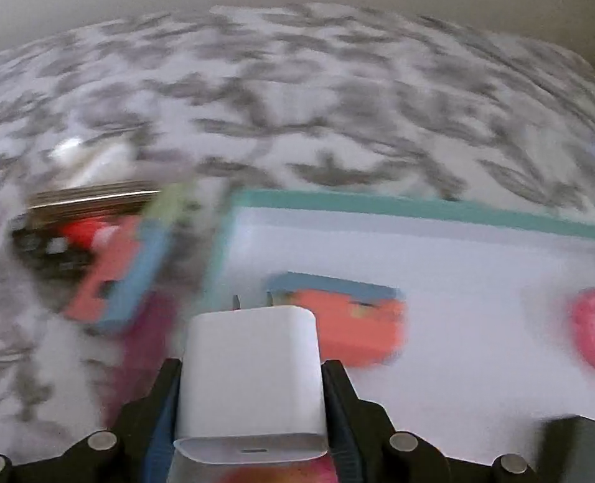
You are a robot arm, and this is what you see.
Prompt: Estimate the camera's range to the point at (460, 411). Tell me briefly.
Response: 16.9 cm from the camera.

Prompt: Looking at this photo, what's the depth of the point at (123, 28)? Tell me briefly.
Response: 38.6 cm or so.

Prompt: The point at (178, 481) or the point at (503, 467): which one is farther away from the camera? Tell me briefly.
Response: My answer is the point at (178, 481).

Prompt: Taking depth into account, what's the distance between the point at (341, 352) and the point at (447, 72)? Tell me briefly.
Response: roughly 28.3 cm

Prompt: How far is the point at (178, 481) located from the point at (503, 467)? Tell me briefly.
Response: The distance is about 14.8 cm.

